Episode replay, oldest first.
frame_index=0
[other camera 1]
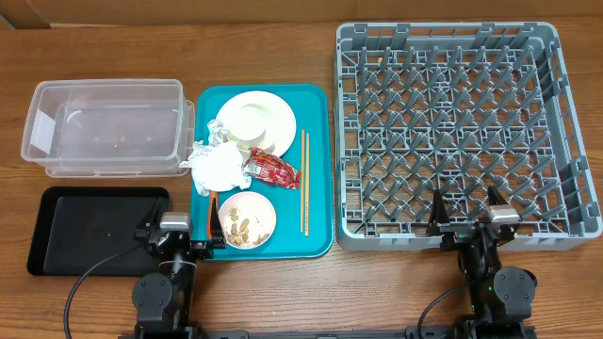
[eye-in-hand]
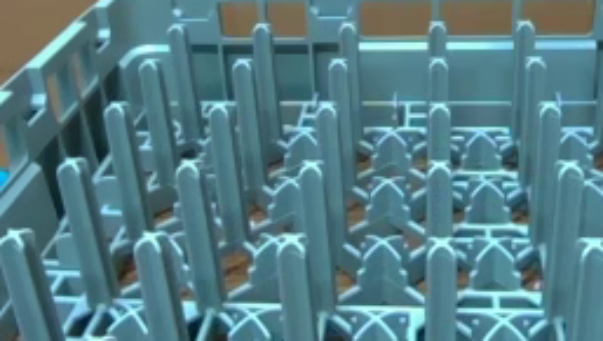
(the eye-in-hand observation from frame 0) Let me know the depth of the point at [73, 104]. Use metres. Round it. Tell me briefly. Approximately 0.44 m.
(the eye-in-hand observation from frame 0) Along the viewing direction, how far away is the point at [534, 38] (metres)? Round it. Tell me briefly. The point at [534, 38] sits about 0.47 m away.
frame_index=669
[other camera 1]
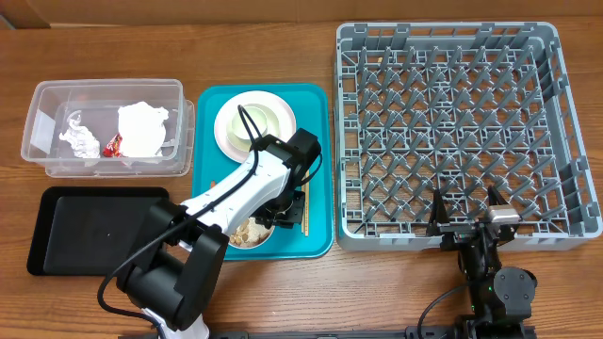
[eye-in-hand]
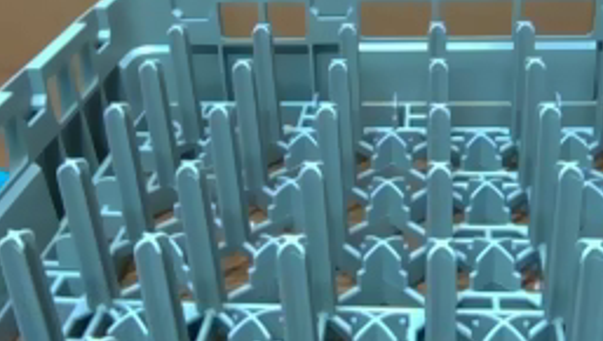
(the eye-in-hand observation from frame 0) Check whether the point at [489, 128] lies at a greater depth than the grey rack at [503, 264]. Yes.
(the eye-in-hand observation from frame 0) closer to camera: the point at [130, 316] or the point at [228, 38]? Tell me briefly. the point at [130, 316]
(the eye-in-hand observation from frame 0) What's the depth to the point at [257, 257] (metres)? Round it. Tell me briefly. The camera is 0.37 m from the point at [257, 257].
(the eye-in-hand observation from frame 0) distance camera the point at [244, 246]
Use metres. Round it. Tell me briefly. Around 0.41 m.
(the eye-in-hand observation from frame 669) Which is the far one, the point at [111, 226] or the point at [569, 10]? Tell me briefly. The more distant is the point at [569, 10].
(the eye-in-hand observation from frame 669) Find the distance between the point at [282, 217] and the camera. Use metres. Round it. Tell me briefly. About 0.43 m.
